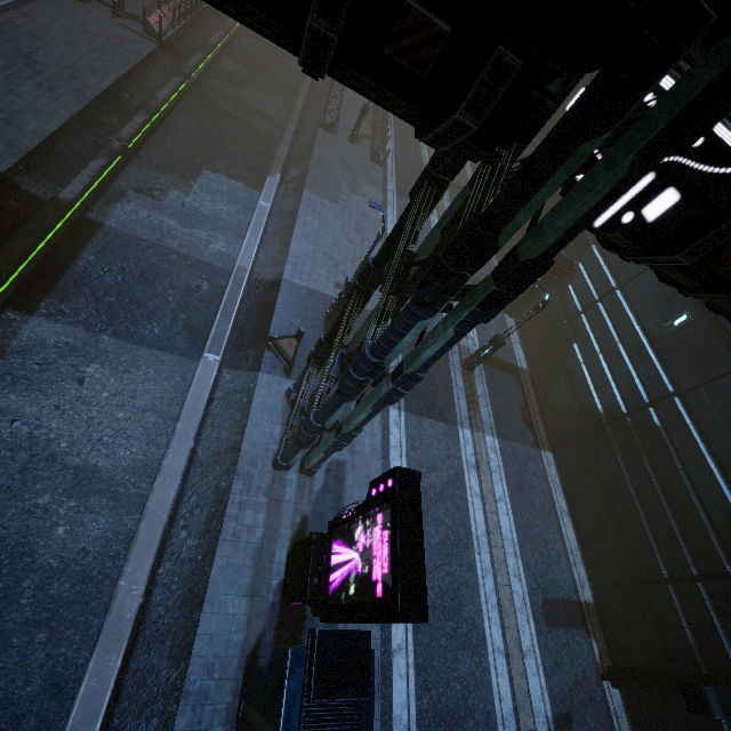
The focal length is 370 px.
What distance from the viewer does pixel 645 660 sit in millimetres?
12711

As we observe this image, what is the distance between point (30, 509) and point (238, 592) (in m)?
5.72

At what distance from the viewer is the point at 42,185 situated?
46.2 ft

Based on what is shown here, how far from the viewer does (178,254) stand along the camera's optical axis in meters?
15.7

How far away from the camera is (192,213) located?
56.7ft

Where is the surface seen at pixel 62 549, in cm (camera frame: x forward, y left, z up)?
(925, 767, -467)

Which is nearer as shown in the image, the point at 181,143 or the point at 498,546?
the point at 498,546

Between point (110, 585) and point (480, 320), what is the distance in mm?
11017

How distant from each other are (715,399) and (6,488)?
22.1m

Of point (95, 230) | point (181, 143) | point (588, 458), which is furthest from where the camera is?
point (181, 143)

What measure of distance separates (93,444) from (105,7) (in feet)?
86.1

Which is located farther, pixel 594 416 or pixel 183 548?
pixel 594 416

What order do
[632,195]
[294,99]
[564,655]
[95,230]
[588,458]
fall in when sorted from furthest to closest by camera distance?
[294,99] → [588,458] → [95,230] → [564,655] → [632,195]

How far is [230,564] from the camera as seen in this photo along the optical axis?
9766 mm

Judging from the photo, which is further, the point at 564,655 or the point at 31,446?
the point at 564,655

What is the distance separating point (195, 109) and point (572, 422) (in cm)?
2741

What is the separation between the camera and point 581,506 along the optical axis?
640 inches

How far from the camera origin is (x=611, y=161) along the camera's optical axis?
398cm

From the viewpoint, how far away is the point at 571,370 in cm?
1848

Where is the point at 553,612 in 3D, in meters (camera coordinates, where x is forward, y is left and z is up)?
(13.50, -6.94, -9.13)

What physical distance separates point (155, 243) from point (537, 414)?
1998 cm

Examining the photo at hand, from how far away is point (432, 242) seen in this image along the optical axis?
25.2 feet

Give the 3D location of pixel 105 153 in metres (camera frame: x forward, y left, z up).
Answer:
(15.81, 11.24, 9.17)
